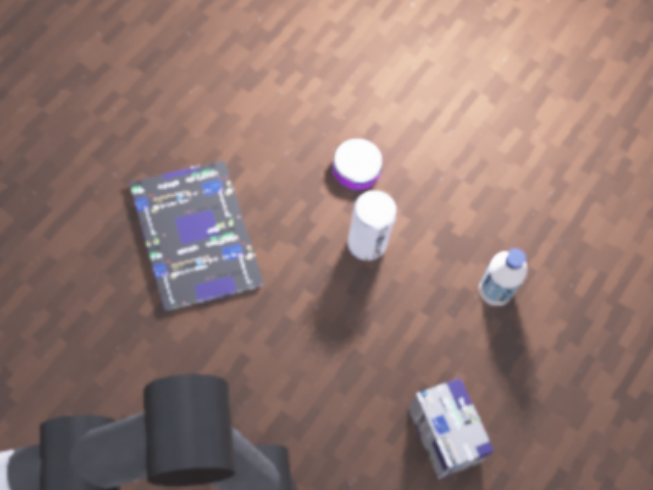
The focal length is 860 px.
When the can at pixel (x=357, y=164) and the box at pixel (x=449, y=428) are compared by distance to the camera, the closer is the box.
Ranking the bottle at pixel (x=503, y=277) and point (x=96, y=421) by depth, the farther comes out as the bottle at pixel (x=503, y=277).
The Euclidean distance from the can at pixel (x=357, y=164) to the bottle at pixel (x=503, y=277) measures 0.33m.
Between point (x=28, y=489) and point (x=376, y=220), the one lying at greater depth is point (x=376, y=220).
